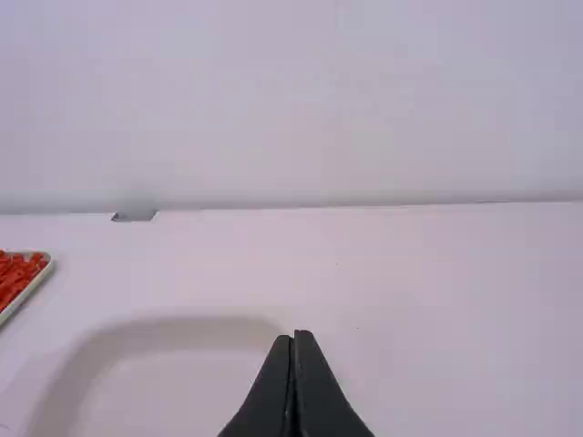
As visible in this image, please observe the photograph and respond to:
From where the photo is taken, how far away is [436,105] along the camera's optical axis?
0.536 meters

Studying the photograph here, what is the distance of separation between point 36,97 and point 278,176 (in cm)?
37.1

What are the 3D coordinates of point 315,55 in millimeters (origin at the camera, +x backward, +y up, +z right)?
(-500, 235, 32)

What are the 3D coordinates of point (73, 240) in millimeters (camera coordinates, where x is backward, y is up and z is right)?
(-506, -26, -313)

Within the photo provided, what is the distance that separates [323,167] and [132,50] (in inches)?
12.67

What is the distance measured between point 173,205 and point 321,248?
0.276 m

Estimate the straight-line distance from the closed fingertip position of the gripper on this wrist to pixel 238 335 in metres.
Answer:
0.257

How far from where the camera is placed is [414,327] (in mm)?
358

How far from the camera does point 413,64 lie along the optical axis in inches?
20.01

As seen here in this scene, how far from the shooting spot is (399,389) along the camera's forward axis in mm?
299

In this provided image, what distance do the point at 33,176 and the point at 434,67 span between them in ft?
2.110

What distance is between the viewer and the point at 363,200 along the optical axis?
608mm

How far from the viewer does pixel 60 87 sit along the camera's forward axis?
0.509 metres

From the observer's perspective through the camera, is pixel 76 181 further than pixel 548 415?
Yes

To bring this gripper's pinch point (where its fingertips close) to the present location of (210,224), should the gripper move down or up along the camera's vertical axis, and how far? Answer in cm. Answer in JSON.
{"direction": "up", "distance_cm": 3.2}

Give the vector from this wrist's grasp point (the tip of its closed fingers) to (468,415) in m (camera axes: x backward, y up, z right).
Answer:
(-0.183, -0.117, 0.138)

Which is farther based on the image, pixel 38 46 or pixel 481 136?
pixel 481 136

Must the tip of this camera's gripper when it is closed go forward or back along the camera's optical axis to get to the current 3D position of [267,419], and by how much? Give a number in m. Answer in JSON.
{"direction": "back", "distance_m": 0.039}

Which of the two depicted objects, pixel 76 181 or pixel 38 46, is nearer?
pixel 38 46

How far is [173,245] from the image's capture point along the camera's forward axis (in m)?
0.493

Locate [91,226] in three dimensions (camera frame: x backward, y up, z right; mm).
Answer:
(-541, -5, -307)

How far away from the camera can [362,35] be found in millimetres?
490

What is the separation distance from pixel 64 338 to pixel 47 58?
1.269ft

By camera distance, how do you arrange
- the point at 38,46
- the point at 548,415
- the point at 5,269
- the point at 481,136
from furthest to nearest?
the point at 481,136
the point at 38,46
the point at 5,269
the point at 548,415

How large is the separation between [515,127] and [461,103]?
0.102m

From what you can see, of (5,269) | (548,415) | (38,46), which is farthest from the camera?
(38,46)

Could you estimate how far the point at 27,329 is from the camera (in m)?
0.361
